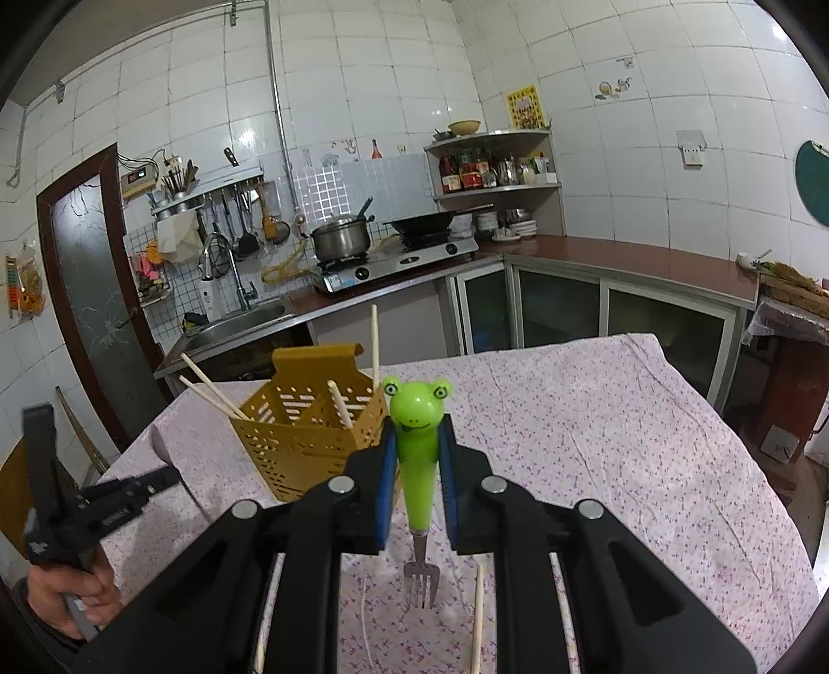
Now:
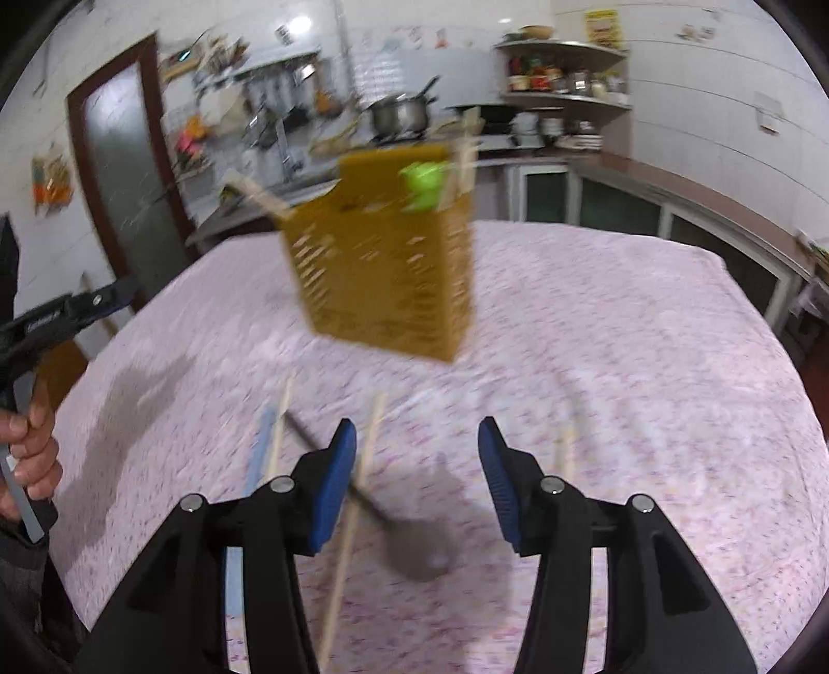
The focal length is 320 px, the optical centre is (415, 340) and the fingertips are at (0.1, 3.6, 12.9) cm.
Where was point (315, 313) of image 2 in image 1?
[274, 486]
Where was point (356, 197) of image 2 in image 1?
[290, 390]
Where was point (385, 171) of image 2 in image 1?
[308, 371]
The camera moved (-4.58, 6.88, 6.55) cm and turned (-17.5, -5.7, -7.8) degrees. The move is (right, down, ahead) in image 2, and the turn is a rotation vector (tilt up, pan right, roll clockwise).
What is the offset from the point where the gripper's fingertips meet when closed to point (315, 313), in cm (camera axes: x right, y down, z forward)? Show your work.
In image 1: (274, 486)
Lens distortion: too large to triangulate
Depth by eye ~ 30.0 cm
Right of the camera ~ -9.8 cm
Down from the camera ~ -2.7 cm
Offset = (right, down, depth) - fingertips = (-9.8, -2.7, 30.0) - (0.1, 3.6, 12.9) = (-9.9, -6.3, 17.1) cm
Would closing now pinch that exact spot? no
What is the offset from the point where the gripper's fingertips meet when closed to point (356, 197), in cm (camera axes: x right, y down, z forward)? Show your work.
In image 1: (290, 390)
Lens distortion: too large to triangulate
Depth by eye ~ 28.4 cm
Right of the camera ~ -5.7 cm
Down from the camera ~ -13.9 cm
Offset = (right, down, depth) - fingertips = (-5.7, -13.9, 28.4) - (0.1, 3.6, 12.9) = (-5.8, -17.5, 15.5) cm
Would closing now pinch that exact spot? no
